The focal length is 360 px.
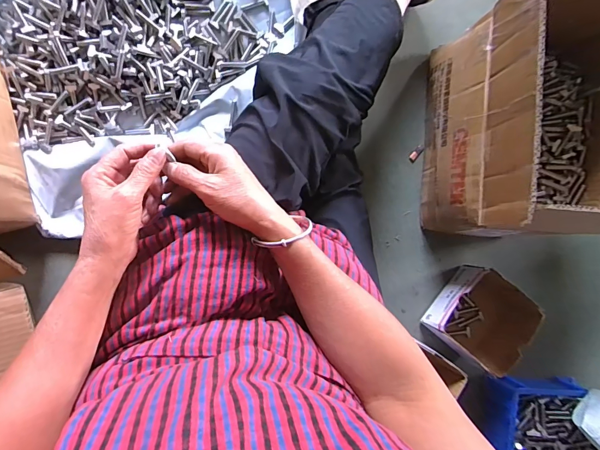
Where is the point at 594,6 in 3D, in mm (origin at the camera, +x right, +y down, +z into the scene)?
(474, -354, 636)

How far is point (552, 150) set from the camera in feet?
2.15

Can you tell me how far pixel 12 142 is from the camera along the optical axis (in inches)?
21.91

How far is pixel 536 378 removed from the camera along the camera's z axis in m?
0.76

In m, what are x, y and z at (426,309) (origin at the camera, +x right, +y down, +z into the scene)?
(0.247, 0.169, 0.745)

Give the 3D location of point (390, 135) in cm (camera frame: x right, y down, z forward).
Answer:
(17.7, -17.7, 73.7)

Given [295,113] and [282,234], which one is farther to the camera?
[295,113]

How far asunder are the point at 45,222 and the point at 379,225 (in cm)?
62.0

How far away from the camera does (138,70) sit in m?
0.61

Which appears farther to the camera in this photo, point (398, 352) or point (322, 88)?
point (322, 88)

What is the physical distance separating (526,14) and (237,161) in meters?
0.44

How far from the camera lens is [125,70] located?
596 mm

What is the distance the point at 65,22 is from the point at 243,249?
55.0cm

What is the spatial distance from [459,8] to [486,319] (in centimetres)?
61.8

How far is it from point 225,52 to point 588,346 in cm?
97.1

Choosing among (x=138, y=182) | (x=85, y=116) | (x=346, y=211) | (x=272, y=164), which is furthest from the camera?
(x=85, y=116)

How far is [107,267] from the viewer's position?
12.08 inches

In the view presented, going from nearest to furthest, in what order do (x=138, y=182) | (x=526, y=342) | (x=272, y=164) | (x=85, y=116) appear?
(x=138, y=182) → (x=272, y=164) → (x=85, y=116) → (x=526, y=342)

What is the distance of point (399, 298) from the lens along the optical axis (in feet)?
2.40

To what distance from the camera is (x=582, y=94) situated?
0.67 m

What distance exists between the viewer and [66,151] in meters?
0.60

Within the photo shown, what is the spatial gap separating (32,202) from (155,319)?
43.5cm
